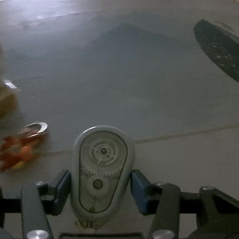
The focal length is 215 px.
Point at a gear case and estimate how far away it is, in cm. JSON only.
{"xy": [101, 169], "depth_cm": 13.4}
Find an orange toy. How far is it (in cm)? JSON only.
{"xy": [20, 150], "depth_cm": 19.1}
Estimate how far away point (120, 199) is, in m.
0.126
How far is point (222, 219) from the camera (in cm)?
6.1
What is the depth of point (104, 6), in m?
0.379
